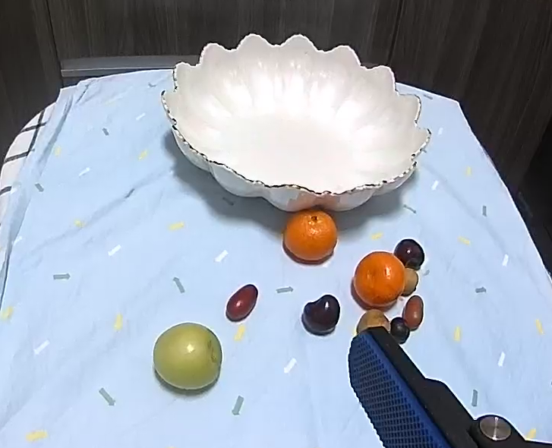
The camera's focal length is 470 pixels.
i need the depth for the spot at pixel [10, 79] approx. 72.4cm
Roughly how far is the spot at pixel [346, 281] from the spot at pixel [372, 202] in the actual scene? approx. 10.9cm
How do the spot at pixel [392, 125] and the spot at pixel [346, 281] compare, which is closer to the camera? the spot at pixel [346, 281]
